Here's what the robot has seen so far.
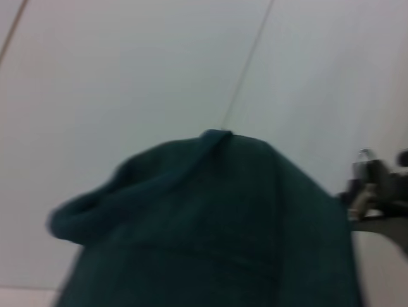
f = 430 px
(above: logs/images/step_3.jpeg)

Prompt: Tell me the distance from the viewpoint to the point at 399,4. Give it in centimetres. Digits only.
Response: 108.9

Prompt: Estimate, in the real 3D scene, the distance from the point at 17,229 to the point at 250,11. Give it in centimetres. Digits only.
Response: 44.9

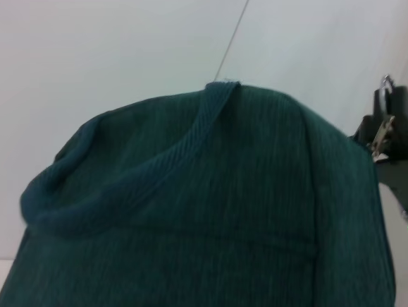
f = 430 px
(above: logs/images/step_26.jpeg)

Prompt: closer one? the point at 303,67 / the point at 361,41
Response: point at 303,67

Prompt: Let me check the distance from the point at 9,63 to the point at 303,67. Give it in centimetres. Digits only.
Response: 60.1

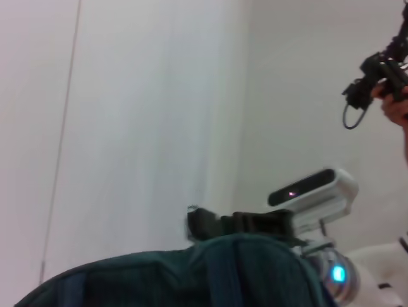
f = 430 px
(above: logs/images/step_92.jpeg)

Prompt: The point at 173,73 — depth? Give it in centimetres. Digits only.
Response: 96.9

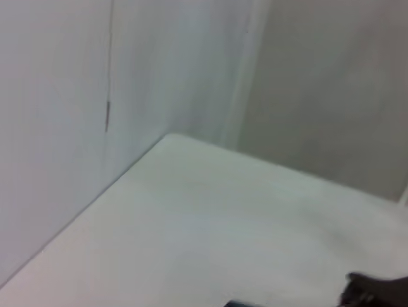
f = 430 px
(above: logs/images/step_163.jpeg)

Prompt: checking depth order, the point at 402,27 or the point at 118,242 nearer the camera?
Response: point at 118,242

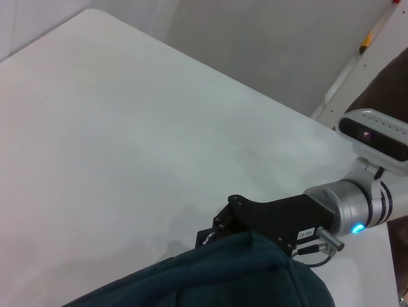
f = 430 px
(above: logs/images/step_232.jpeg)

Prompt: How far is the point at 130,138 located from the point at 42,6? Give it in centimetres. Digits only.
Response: 21.3

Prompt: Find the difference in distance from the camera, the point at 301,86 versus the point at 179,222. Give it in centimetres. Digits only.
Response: 102.0

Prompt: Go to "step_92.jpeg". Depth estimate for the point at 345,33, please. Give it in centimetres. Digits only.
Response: 144.4

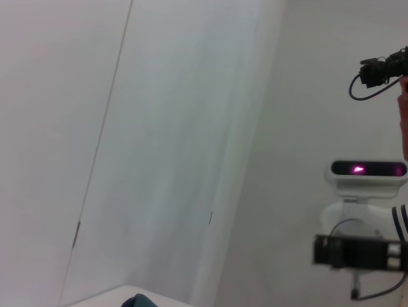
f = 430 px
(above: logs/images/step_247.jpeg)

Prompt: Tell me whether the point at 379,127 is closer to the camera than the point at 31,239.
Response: no

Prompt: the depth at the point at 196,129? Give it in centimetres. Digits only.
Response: 101.8

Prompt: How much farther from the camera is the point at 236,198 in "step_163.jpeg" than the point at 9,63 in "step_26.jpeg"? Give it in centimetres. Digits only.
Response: 26.2

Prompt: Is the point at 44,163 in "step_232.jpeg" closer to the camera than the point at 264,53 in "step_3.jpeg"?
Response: yes

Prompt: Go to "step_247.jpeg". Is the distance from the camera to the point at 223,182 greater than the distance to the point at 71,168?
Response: yes

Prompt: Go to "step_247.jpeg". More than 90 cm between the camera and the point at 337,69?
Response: yes

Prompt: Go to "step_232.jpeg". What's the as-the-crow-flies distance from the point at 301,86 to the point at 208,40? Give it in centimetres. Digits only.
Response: 35.8

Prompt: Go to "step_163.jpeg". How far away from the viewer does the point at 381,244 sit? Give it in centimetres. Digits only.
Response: 63.5

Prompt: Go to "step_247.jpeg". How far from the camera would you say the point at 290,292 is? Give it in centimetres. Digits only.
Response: 146.5

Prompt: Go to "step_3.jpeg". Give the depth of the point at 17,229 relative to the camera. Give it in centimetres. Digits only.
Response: 46.6

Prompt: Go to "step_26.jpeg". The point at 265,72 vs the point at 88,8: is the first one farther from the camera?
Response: yes

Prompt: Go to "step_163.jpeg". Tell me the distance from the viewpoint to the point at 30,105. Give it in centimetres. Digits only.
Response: 37.9

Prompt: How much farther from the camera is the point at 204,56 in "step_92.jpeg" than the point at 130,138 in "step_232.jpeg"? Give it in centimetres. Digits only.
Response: 59.6

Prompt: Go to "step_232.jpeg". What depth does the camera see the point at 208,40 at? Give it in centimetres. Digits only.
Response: 145.0

